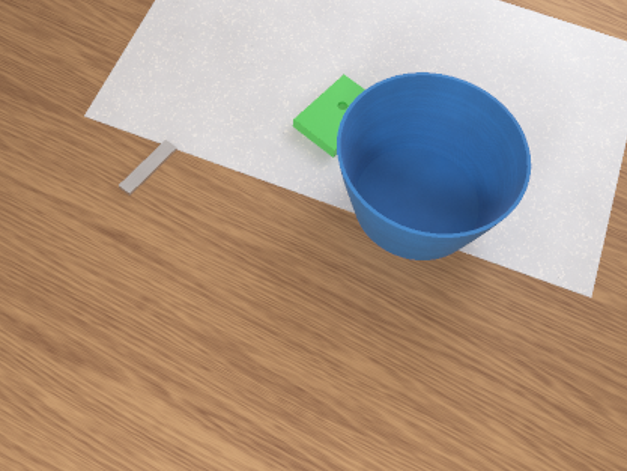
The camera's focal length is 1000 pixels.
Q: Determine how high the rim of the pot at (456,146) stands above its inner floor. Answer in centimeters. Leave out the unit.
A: 8.1
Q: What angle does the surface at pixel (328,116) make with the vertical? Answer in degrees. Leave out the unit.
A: 90
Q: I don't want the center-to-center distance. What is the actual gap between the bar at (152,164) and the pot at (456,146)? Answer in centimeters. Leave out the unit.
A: 15.6
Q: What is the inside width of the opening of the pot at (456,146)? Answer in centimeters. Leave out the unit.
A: 15.4
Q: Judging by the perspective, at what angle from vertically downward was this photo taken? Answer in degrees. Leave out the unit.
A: 29
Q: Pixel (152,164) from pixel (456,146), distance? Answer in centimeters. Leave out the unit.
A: 27.3
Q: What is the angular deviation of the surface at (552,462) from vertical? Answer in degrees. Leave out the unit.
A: 90
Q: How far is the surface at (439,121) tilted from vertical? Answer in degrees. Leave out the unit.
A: 16
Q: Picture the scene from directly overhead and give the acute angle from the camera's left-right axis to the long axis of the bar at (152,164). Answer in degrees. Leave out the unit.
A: 53
